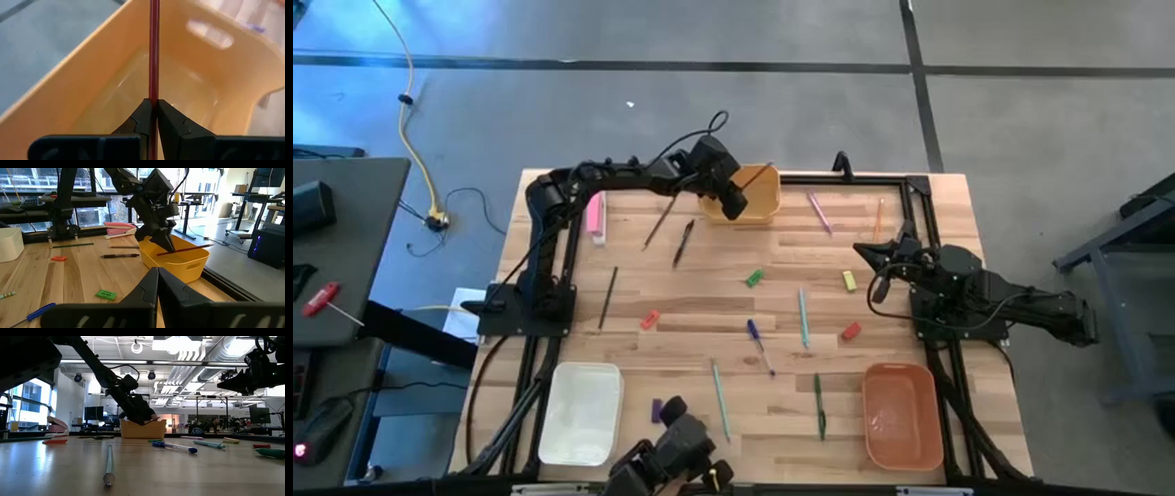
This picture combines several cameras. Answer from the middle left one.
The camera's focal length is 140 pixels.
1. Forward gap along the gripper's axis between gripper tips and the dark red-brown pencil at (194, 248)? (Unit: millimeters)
About 319 mm.
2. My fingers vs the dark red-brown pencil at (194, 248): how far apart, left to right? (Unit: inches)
Right: 5.5 in.
